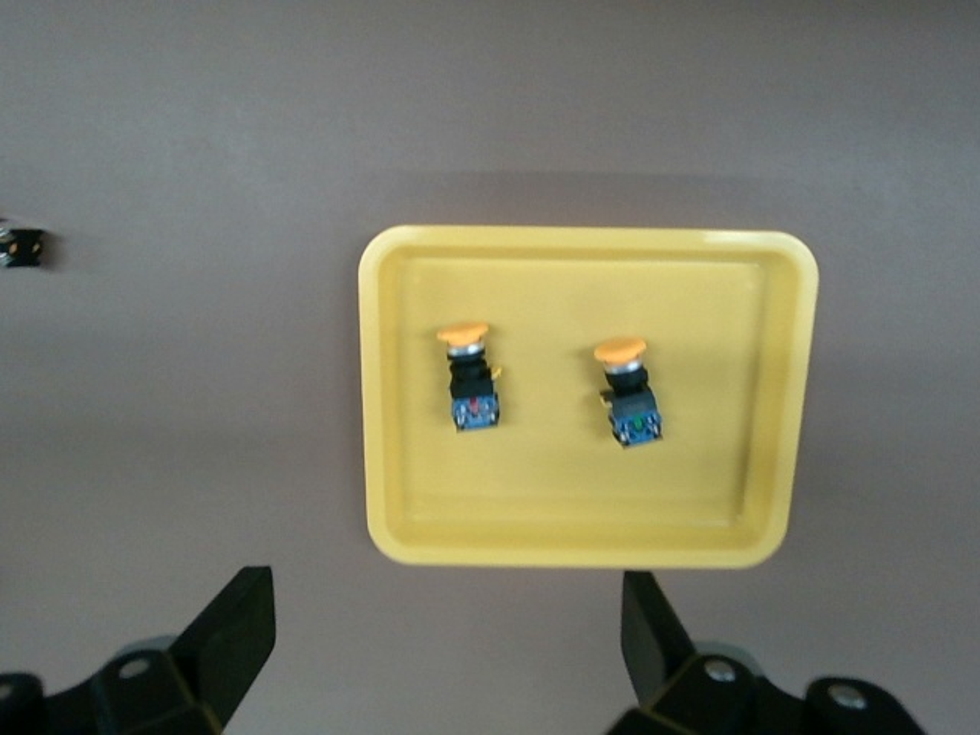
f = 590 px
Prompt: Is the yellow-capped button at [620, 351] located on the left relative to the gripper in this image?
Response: nope

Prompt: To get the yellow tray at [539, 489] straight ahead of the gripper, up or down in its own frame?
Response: down

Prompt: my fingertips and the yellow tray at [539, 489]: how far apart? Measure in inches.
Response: around 13.1 inches

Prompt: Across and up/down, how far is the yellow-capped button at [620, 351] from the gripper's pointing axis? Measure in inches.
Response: right by 4.2 inches / up by 1.6 inches

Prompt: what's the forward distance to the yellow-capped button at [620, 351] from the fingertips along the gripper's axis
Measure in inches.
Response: around 10.9 inches

